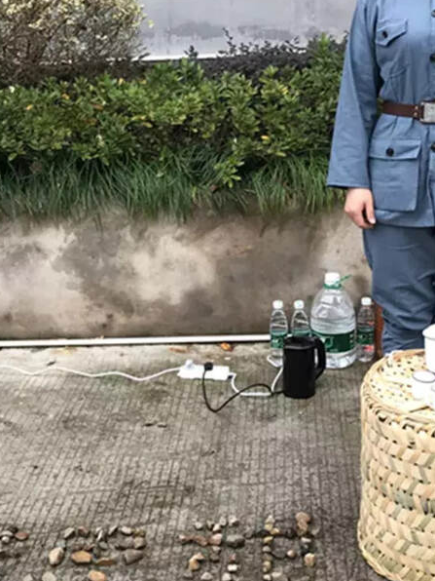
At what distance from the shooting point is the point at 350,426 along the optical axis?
3.24 m

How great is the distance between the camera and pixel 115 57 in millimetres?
4581

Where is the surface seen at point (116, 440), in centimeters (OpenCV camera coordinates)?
(-38, 56, 322)

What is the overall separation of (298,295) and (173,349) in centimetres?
63

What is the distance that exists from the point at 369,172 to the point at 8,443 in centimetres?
166

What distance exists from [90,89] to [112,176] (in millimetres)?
527

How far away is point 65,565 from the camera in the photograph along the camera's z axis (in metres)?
2.51

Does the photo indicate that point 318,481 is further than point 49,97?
No

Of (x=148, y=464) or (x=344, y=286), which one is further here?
(x=344, y=286)

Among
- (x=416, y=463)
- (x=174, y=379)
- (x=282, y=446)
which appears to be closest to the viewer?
(x=416, y=463)

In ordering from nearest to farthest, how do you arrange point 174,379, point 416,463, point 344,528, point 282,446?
point 416,463 → point 344,528 → point 282,446 → point 174,379

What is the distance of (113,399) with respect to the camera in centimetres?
354

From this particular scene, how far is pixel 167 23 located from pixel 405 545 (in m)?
5.11

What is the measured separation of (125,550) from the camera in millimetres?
2568

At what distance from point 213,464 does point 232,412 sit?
1.28ft

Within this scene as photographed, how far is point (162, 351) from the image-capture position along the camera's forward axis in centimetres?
397

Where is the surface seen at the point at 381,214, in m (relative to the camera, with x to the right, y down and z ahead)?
(0.53, -0.25, 2.76)

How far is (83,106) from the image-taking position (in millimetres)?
3917

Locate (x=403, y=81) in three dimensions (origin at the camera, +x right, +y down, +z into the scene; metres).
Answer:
(0.58, -0.65, 2.65)

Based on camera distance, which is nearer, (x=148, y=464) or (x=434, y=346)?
(x=434, y=346)

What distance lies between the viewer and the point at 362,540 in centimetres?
247

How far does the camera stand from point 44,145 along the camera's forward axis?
149 inches

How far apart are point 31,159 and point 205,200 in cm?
82
